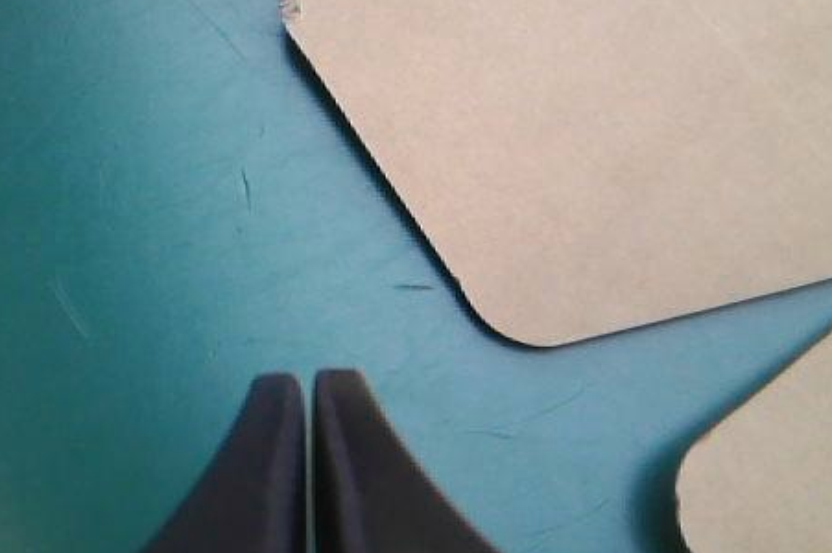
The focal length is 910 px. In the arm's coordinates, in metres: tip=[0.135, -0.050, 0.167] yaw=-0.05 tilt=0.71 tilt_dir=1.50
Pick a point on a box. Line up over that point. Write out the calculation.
Box: pixel (602, 61)
Going straight down, the gripper lands at: (304, 476)
Gap right in the picture ≈ 0.077 m
Gap up in the picture ≈ 0.097 m
Picture right, in the arm's axes = (cos(yaw), sin(yaw)) = (cos(-0.05), sin(-0.05)) = (0.999, -0.050)
Picture up, in the arm's axes = (-sin(yaw), cos(yaw)) = (0.050, 0.999)
Move = gap right * picture right + gap up * picture up = 0.077 * (0.999, -0.050) + 0.097 * (0.050, 0.999) = (0.082, 0.093) m
Target = tip + move = (0.135, -0.050) + (0.082, 0.093) = (0.217, 0.043) m
Length of the move = sqrt(0.082^2 + 0.093^2) = 0.124 m
Lined up before moving (within 0.02 m)? 0.124 >= 0.02, so no
